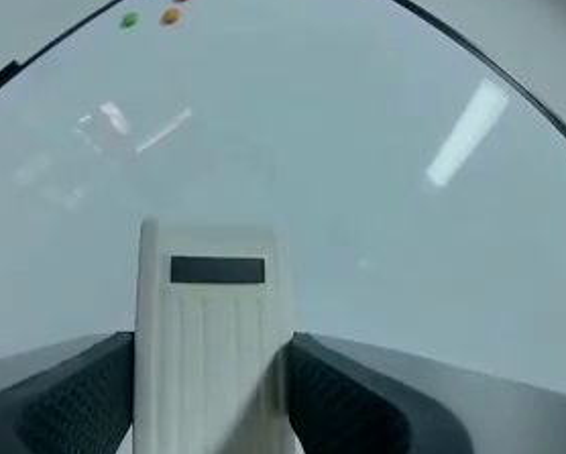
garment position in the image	Not found
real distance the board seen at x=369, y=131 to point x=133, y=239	284 mm
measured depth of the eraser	90 mm
